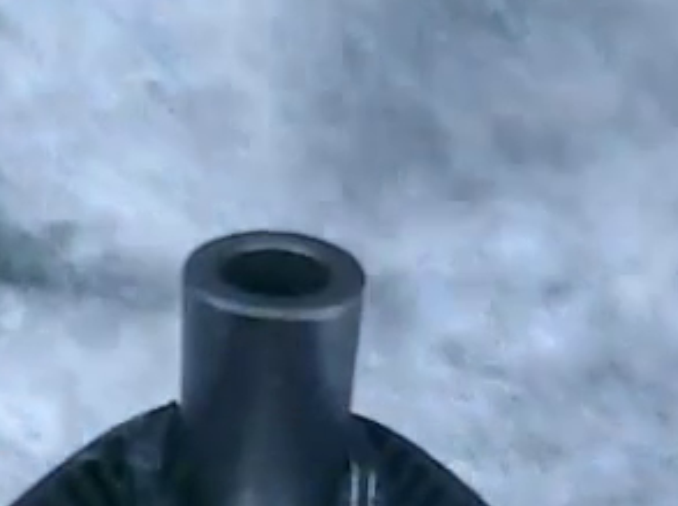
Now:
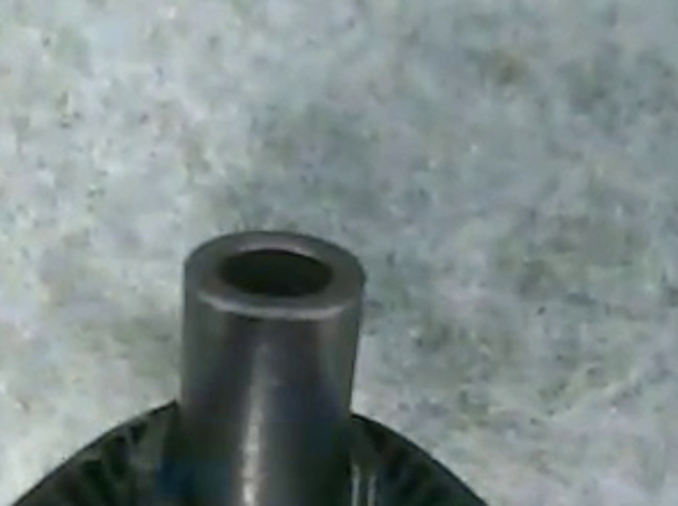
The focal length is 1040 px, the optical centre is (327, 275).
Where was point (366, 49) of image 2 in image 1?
[597, 81]
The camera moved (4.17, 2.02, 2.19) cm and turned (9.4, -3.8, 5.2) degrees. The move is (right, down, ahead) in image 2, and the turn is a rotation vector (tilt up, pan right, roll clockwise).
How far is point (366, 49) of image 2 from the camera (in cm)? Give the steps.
In image 1: (597, 81)
Lens distortion: small
With the camera's turn undone = (597, 81) rotated by (-9.4, 3.8, -5.2) degrees = (655, 225)
Parallax in x = 655 − 366 = 289 px
Pixels from centre = 655 − 327 = 328 px
Depth = (focal length × move right − pixels from centre × move ahead) ÷ parallax = (1040 × 4.17 − 328 × 2.19) ÷ 289 = (4336.8 − 718.32) ÷ 289 = 3618.48 ÷ 289 = 12.5 cm
